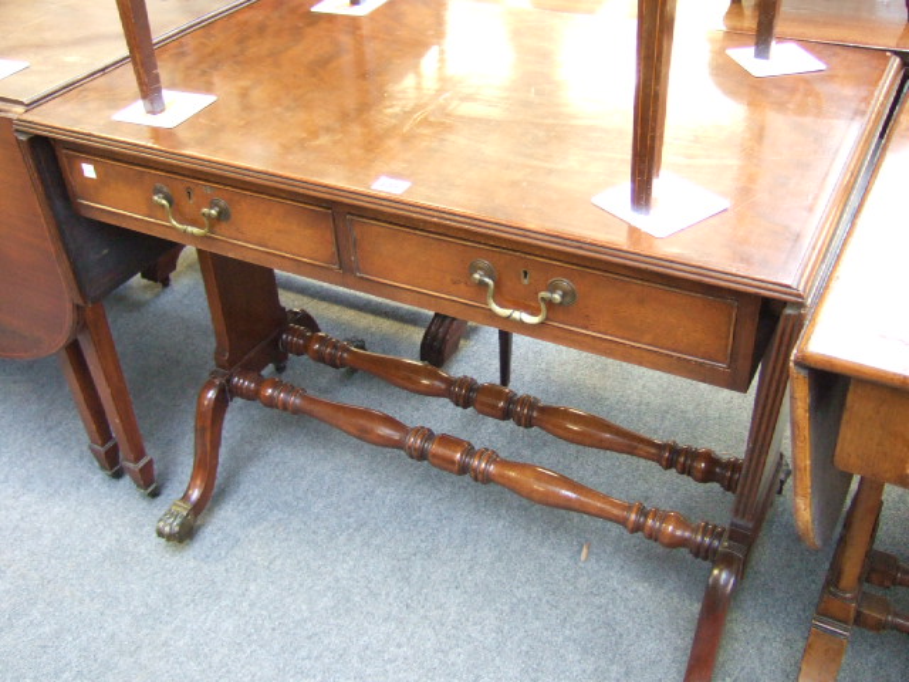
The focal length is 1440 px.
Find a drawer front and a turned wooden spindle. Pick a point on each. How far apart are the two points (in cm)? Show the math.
Drawer front: pixel (587, 314), depth ≈ 140.9 cm
Turned wooden spindle: pixel (482, 465), depth ≈ 175.0 cm
Difference across the image ≈ 20.2 cm
Depth difference = 175.0 − 140.9 = 34.1 cm
Distance = √(difference across the image² + depth difference²) = √(20.2² + 34.1²) = 39.6 cm
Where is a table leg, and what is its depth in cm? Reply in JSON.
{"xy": [233, 353], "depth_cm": 193.4}
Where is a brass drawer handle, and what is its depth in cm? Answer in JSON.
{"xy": [548, 296], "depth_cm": 140.2}
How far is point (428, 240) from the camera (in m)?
1.451
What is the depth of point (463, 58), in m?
1.680
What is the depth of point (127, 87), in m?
1.669
